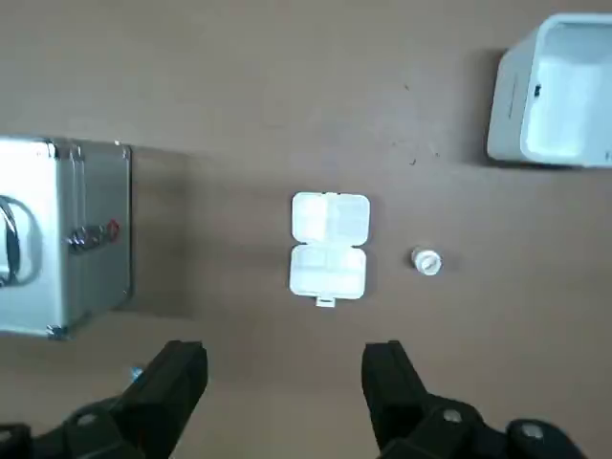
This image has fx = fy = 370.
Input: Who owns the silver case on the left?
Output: I can't tell who owns it from the photo.
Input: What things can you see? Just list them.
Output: Silver case, small open white case, small round white item, white container, black gripper parts.
Input: What depth does the camera see point column 116, row 142 at in millimeters?
Output: Roughly 559 millimetres.
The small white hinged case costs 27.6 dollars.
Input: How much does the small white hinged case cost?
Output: It costs 27.6 dollars.
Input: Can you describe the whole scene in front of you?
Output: I'm looking at a plain brownish surface with a few objects spread out on it. A silver case with a handle is on the left, a small open white case is near the middle with a small round white item to its right, and a white container is at the upper right. My two black gripper parts show along the bottom edge.
